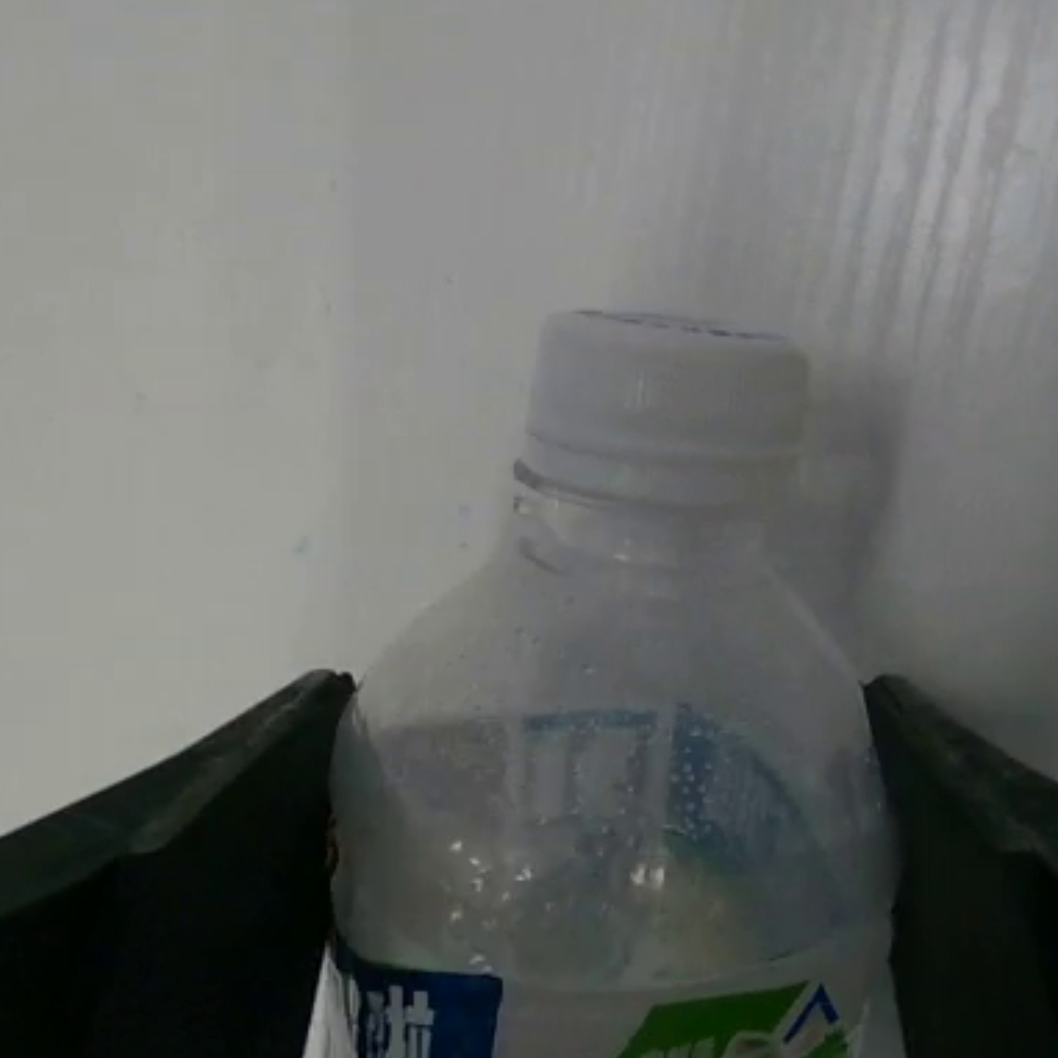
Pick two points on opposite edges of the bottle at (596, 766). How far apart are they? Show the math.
Actual size ≈ 6.1 cm
Edges: (334, 755), (878, 778)
Size in the image = √((878 − 334)² + (778 − 755)²) = 544 px
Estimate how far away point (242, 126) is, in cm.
17.0
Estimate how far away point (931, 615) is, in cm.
14.7
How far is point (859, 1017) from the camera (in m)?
0.116
